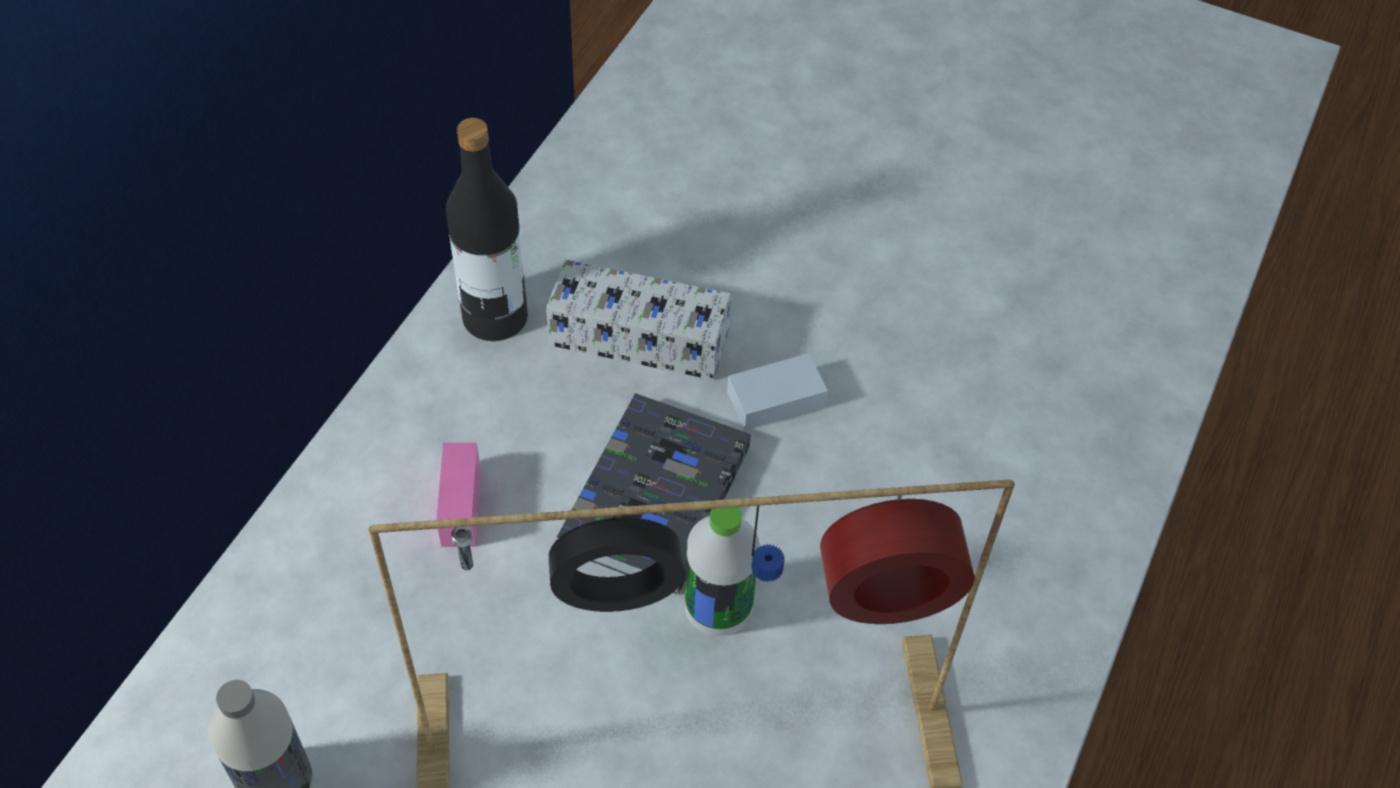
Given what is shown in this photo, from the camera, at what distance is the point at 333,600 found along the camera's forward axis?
1609mm

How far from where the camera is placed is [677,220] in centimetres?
192.6

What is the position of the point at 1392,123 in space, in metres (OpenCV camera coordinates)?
(1.398, -0.546, 3.182)

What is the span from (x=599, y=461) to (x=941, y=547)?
571mm

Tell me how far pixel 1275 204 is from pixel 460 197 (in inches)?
40.28

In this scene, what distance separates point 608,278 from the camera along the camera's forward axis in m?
1.778

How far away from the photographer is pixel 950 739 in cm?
152.6

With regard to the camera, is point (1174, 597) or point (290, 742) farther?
point (1174, 597)

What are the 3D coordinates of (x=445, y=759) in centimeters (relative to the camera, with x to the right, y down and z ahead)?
(-24.2, 34.8, 150.0)

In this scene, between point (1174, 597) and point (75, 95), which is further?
point (1174, 597)

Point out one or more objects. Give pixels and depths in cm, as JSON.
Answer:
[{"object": "gear", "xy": [767, 563], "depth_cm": 125.9}, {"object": "bottle", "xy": [257, 739], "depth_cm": 135.6}]

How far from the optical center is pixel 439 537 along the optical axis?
163.3cm

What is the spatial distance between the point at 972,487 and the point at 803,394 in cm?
54.4

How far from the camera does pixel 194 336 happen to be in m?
2.084

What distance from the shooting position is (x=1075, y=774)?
2349 mm

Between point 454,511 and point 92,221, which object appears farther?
point 92,221

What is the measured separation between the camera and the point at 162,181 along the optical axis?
189.2 centimetres

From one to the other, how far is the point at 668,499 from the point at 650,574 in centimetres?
40.5
